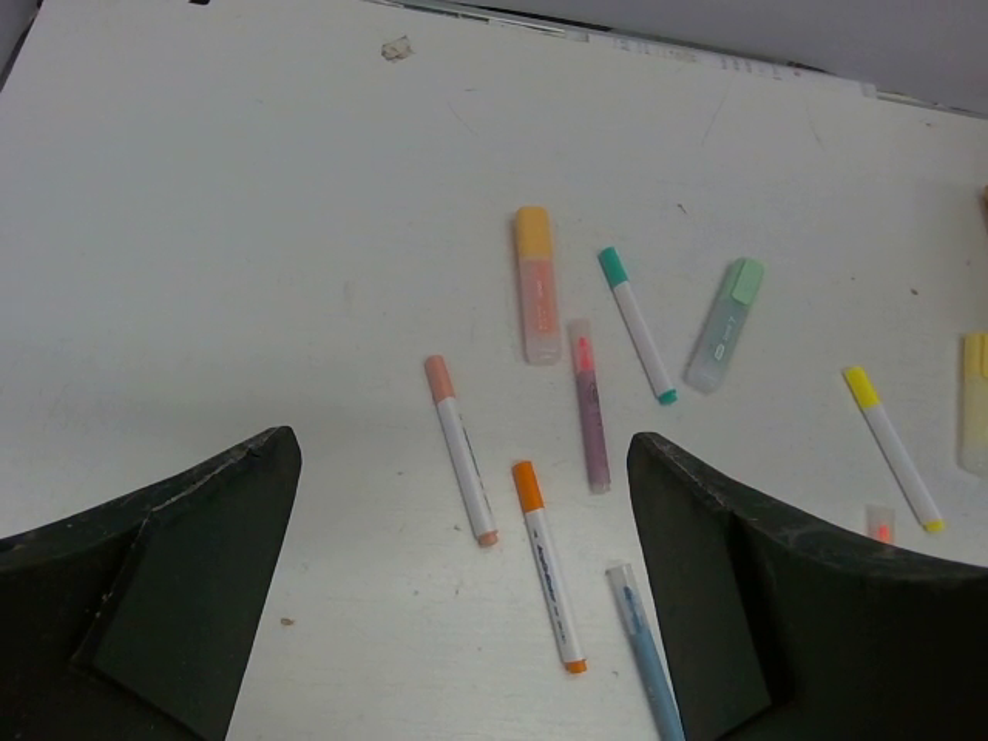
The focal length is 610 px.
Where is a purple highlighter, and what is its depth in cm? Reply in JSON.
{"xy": [595, 448], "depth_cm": 38.7}
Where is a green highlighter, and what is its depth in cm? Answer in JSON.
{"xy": [743, 281], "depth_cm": 44.8}
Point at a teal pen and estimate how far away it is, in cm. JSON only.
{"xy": [622, 579], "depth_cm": 36.2}
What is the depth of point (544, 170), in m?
0.47
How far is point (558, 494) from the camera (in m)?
0.38
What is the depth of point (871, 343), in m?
0.47
